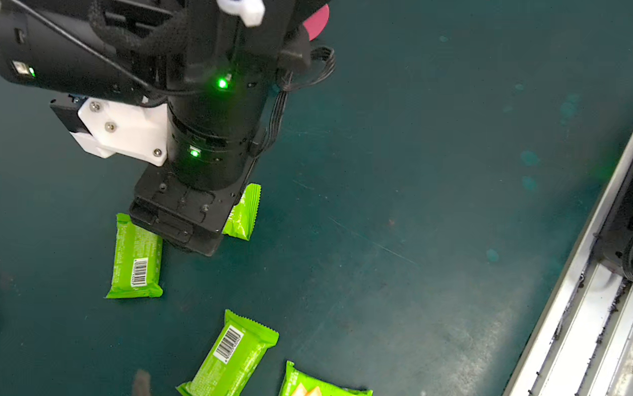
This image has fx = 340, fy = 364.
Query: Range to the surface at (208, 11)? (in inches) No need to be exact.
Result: About 5 inches
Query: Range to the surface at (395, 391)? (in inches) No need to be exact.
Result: About 11 inches
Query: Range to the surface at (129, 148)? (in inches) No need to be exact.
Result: About 8 inches
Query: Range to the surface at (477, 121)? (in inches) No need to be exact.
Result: About 15 inches
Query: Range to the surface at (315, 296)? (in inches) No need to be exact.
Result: About 12 inches
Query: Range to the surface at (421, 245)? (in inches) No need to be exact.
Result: About 13 inches
